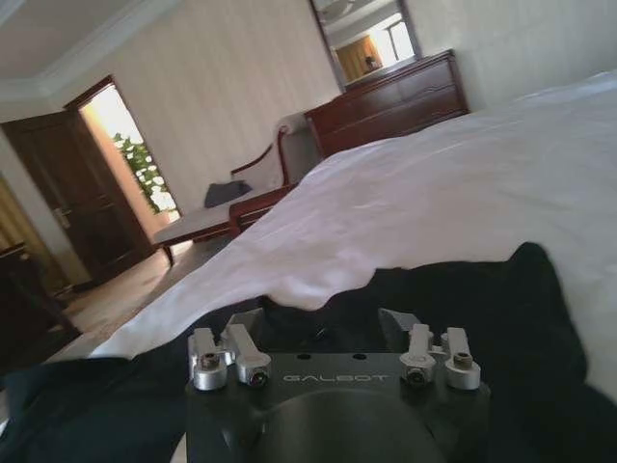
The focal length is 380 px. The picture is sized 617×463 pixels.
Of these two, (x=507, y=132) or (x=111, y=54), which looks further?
(x=111, y=54)

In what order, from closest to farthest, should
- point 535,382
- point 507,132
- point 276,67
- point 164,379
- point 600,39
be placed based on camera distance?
point 535,382 < point 164,379 < point 507,132 < point 600,39 < point 276,67

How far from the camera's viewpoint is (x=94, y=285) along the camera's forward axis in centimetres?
432.3

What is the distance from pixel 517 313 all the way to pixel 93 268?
4813mm

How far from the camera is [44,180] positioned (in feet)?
13.371

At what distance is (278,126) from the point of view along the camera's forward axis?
286.7 centimetres

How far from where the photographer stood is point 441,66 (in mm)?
2532

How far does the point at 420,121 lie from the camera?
2.721 metres

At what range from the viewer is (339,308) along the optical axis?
1.268 feet

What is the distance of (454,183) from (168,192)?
422.6 centimetres

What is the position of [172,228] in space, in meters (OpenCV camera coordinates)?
(-1.285, -0.066, 3.683)

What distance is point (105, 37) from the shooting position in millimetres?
3849

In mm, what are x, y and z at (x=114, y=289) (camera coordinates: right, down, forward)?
(-1938, 561, 3849)

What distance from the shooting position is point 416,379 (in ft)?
0.405

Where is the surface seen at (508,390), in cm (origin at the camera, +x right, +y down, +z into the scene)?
(12.1, 9.2, 22.3)

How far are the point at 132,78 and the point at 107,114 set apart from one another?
37.30 inches

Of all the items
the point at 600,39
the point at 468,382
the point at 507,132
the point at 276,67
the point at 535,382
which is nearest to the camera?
the point at 468,382

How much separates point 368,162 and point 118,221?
4.352 metres

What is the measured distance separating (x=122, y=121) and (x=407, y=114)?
3570 millimetres

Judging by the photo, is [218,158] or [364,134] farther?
[218,158]

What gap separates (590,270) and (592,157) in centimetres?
25.7

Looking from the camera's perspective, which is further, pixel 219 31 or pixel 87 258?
pixel 87 258

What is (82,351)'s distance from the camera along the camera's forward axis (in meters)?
2.544
